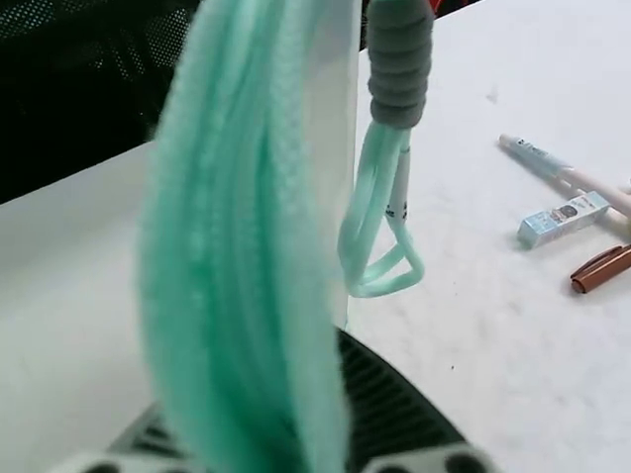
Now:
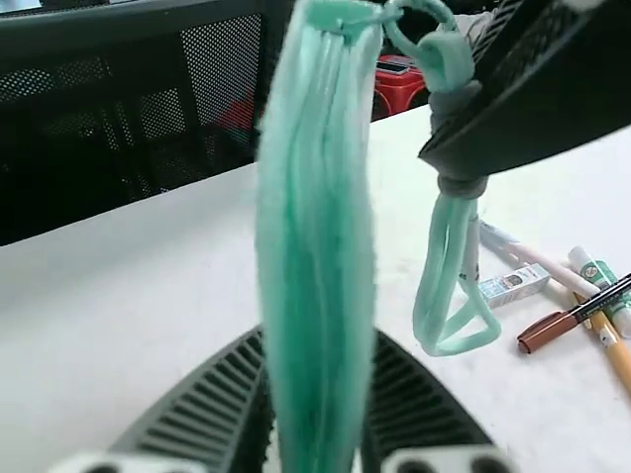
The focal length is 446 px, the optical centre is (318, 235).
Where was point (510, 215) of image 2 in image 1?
[563, 136]
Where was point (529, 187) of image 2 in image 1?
[585, 102]
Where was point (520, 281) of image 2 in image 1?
[575, 212]
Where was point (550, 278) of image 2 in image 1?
[609, 208]
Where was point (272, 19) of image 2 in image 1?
out of view
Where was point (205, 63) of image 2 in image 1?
out of view
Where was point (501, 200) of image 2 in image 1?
[553, 119]
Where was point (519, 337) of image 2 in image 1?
[573, 276]
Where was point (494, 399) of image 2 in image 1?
[544, 344]
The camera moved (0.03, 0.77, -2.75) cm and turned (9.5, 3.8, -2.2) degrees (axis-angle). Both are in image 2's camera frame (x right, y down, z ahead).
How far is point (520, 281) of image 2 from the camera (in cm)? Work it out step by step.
Match in image 1: (575, 212)
Lens distortion: small
Without the rotation = (575, 212) rotated by (-9.5, -3.8, 2.2) degrees = (538, 295)
Shift in x = 538 − 520 = 18 px
Pixels from centre = 538 − 318 = 220 px
Depth = (focal length × move right − pixels from centre × move ahead) ÷ shift = (446 × 0.03 − 220 × (-2.75)) ÷ 18 = (13.38 − (-605)) ÷ 18 = 618.38 ÷ 18 = 34.4 cm
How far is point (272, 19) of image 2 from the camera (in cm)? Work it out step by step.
Match in image 1: out of view, so can't triangulate
Depth by eye ≈ 45.5 cm
